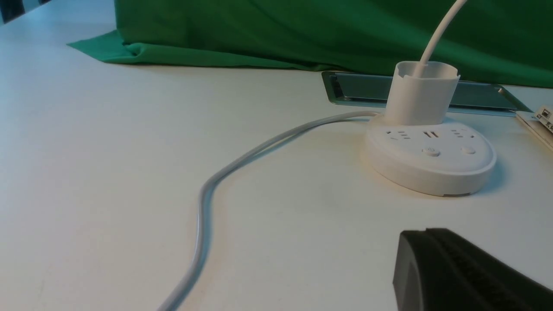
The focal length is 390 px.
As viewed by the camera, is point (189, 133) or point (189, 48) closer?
point (189, 133)

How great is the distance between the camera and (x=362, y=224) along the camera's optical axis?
0.331 metres

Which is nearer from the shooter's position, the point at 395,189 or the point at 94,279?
the point at 94,279

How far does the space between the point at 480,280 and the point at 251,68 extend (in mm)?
505

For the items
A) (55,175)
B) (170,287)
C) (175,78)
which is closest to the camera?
(170,287)

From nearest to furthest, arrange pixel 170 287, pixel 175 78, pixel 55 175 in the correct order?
pixel 170 287, pixel 55 175, pixel 175 78

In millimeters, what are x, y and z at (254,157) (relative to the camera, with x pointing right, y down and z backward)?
(-25, -2, -396)

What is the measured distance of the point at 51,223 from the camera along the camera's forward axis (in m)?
0.309

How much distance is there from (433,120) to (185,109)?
275mm

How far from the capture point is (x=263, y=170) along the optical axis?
0.380m

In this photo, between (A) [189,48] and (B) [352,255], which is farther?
(A) [189,48]

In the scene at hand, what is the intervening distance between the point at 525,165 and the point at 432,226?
16.5 centimetres

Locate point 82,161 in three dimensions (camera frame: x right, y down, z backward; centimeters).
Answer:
(-18.6, 0.1, -37.2)

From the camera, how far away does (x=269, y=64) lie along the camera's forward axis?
568mm

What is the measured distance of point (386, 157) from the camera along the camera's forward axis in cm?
37.4

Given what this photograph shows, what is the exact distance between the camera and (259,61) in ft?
1.853

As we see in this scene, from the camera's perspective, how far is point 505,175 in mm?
402

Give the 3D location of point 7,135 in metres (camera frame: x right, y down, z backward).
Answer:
(-0.274, -0.025, -0.396)

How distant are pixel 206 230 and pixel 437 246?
0.235m

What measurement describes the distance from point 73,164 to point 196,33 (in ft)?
0.886

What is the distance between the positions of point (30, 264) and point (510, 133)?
1.647ft

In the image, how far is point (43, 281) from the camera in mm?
268

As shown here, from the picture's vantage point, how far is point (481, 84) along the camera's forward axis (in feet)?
1.876
